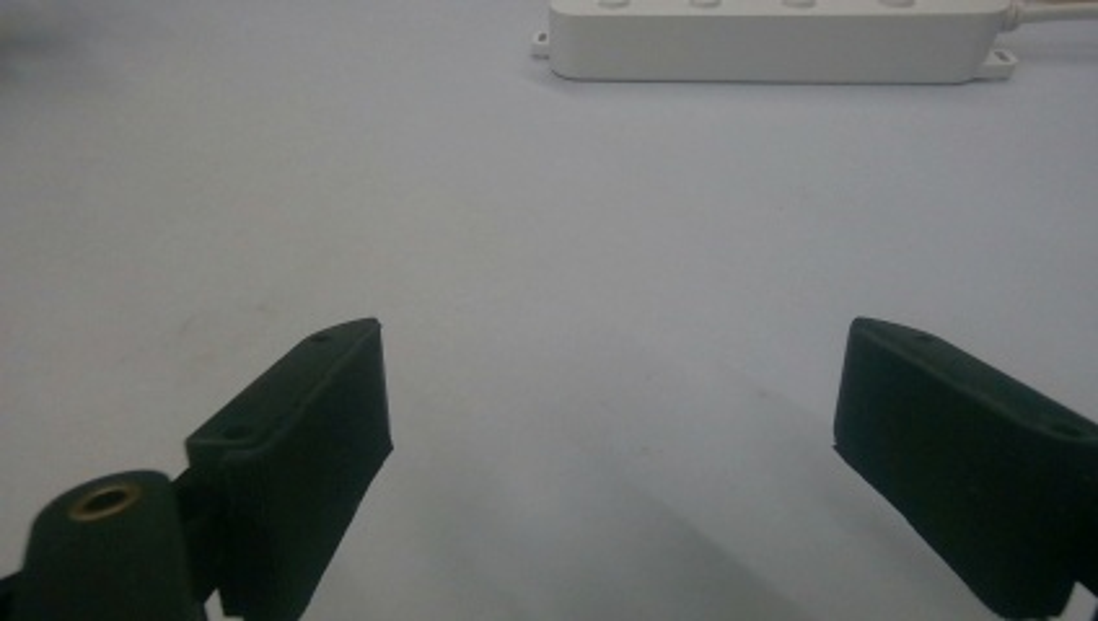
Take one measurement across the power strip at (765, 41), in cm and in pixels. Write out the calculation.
Real size ≈ 20.6 cm
Edges: (534, 41), (993, 41)
Size in pixels = 993 - 534 = 459 px
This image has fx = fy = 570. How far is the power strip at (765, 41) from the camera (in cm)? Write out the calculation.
Distance from the camera = focal length × real size / size in pixels = 570 × 20.6 / 459 = 25.6 cm
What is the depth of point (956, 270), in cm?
17.8
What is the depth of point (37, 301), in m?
0.185
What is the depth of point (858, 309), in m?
0.168
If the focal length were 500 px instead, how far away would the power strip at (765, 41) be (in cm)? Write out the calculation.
Distance from the camera = focal length × real size / size in pixels = 500 × 20.6 / 459 = 22.4 cm
